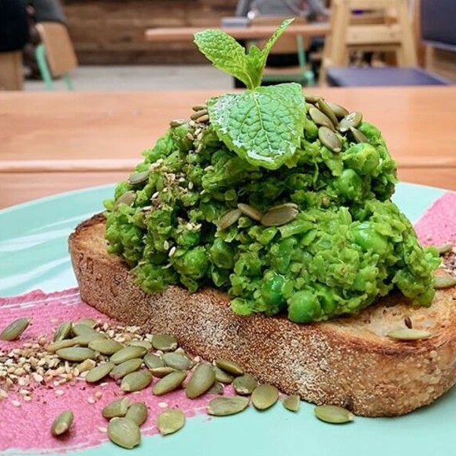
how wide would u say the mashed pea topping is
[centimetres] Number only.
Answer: 10.1
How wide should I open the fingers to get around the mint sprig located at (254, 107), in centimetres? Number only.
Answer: 3.1
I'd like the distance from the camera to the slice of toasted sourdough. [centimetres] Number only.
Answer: 33.6
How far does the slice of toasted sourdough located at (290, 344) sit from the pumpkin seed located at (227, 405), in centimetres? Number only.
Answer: 3.1
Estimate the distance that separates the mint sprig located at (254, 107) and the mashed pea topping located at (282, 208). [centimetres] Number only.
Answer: 3.4
